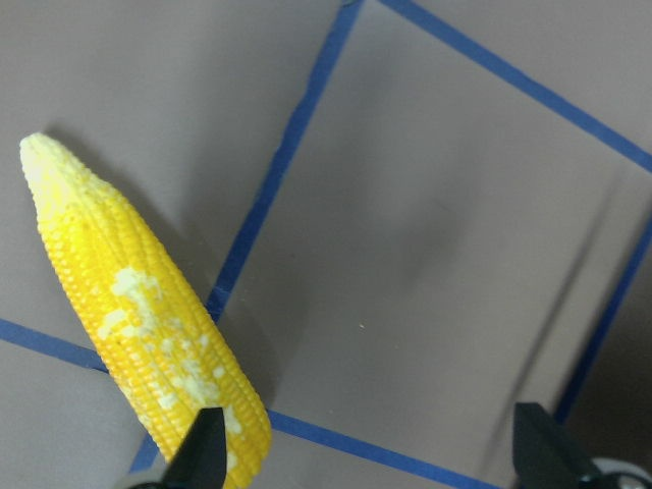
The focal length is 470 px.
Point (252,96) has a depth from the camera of 23.9 cm.
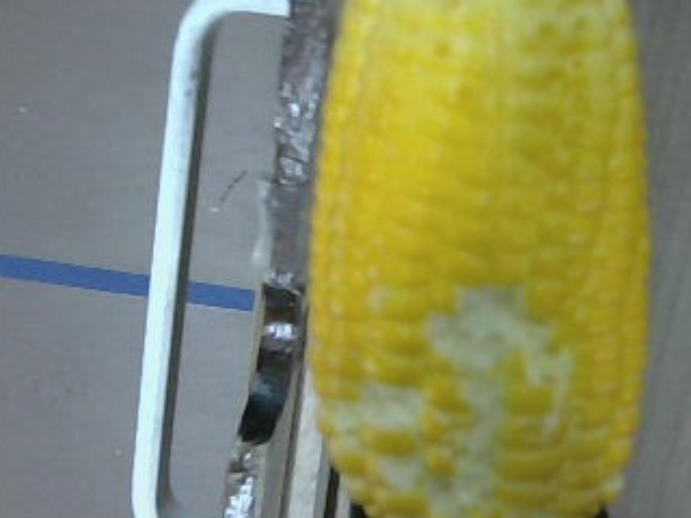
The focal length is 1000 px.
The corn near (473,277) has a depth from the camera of 11.9 cm.
